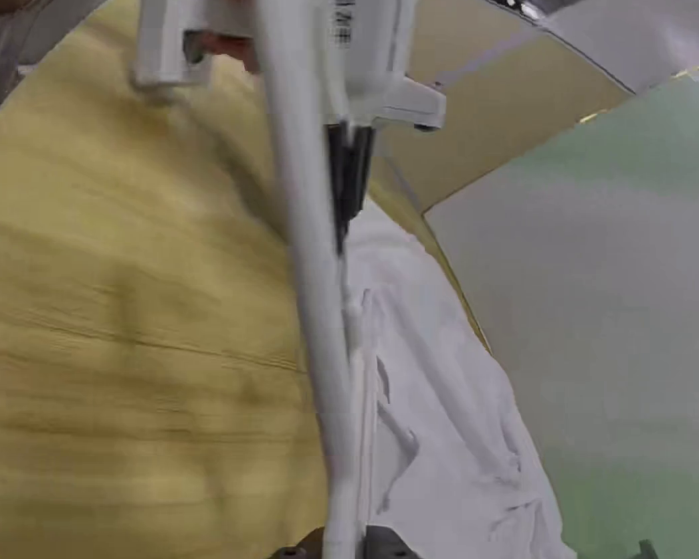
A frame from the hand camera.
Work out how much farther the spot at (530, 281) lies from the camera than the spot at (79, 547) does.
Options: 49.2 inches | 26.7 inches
26.7 inches
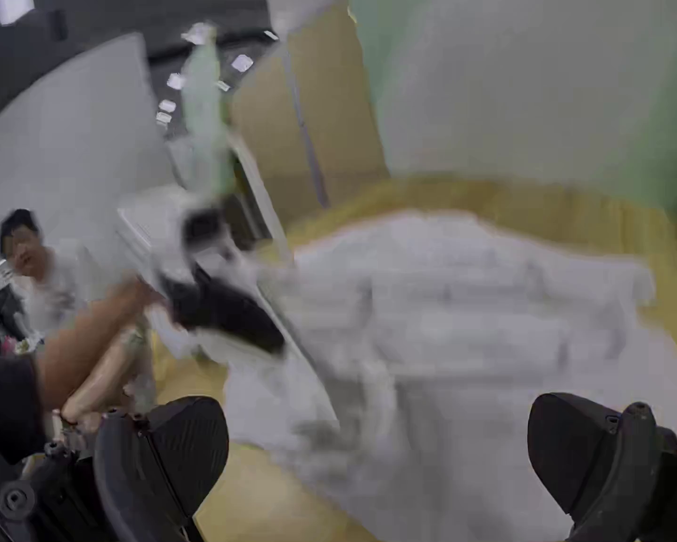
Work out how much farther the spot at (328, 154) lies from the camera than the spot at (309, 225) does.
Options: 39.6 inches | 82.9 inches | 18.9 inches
18.9 inches
